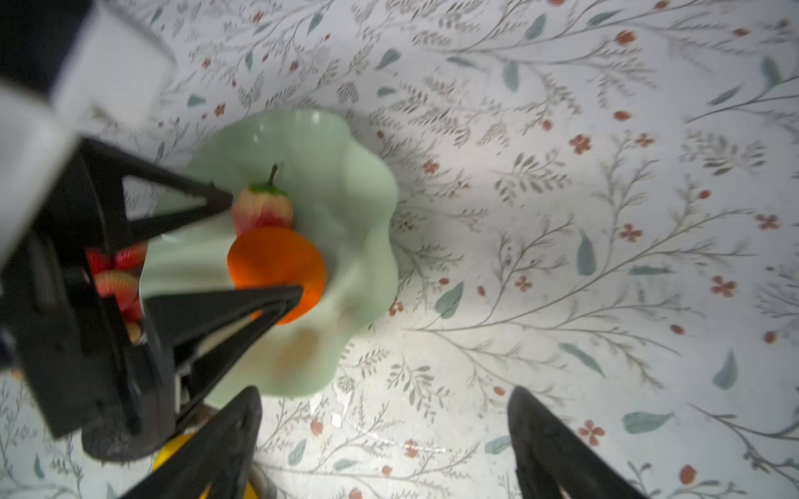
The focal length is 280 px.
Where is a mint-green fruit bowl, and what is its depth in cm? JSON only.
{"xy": [337, 181], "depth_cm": 25.5}
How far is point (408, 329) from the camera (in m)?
0.239
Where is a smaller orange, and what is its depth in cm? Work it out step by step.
Position in the image: (273, 257)
Endpoints: (240, 236), (317, 302)
Span in pixels = sqrt((317 - 240)^2 + (302 - 236)^2) = 101 px
Actual span ≈ 7.7 cm
Depth = focal length * actual span / span in pixels = 280 * 7.7 / 101 = 21.3 cm
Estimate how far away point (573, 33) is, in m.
0.262
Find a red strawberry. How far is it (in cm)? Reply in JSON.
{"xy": [115, 283], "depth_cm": 24.9}
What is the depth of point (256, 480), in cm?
24.0
